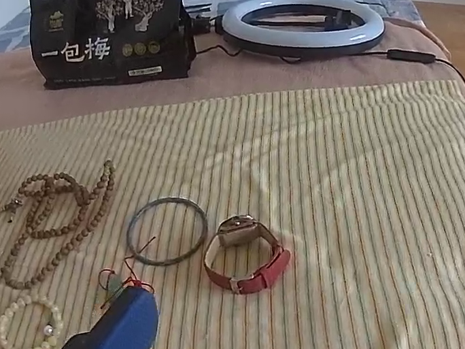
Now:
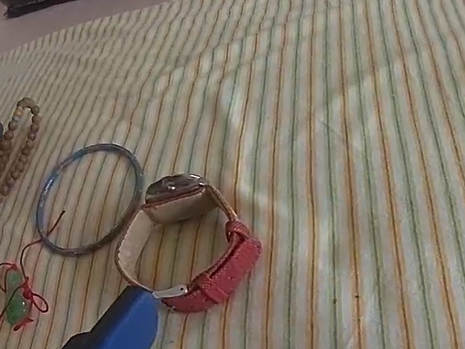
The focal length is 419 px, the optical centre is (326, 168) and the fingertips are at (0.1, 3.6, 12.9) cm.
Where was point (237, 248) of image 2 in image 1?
[280, 254]
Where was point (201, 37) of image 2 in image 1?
[230, 131]
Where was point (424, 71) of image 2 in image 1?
[378, 161]
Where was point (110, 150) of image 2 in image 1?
[179, 201]
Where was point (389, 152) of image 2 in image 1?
[358, 209]
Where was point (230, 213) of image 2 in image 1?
[273, 237]
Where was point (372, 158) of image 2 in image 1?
[349, 212]
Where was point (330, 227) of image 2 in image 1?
[327, 247]
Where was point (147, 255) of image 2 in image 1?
[217, 264]
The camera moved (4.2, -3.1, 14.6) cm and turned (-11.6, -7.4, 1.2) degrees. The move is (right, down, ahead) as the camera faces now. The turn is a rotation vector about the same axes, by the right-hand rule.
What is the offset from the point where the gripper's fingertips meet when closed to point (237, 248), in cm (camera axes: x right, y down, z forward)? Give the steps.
Match in image 1: (280, 254)
Lens distortion: small
Corrected for the turn = (280, 254) rotated by (11.6, 7.4, -1.2) degrees = (336, 168)
Disparity in x = 336 - 237 = 99 px
Pixels from centre = 336 - 326 = 10 px
Depth = (focal length · move right - pixels from centre · move ahead) / disparity = (419 · 4.2 - 10 · 14.6) / 99 = (1759.8 - 146) / 99 = 1613.8 / 99 = 16.3 cm
Right of the camera = (x - centre x) · depth / focal length = (237 - 326) · 16.3 / 419 = -3.5 cm
Down from the camera = (y - centre y) · depth / focal length = (248 - 168) · 16.3 / 419 = 3.1 cm
Offset = (right, down, depth) - fingertips = (-3.5, 3.1, 16.3) - (0.1, 3.6, 12.9) = (-3.6, -0.5, 3.4) cm
Would the fingertips close on that exact spot? no
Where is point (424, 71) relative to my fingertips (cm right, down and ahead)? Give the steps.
Match in image 1: (378, 161)
Lens distortion: too large to triangulate
Depth ≈ 23.7 cm
Right of the camera ≈ 5.8 cm
Down from the camera ≈ -5.7 cm
Offset = (right, down, depth) - fingertips = (5.8, -5.7, 23.7) - (0.1, 3.6, 12.9) = (5.7, -9.3, 10.8) cm
Would the fingertips close on that exact spot? no
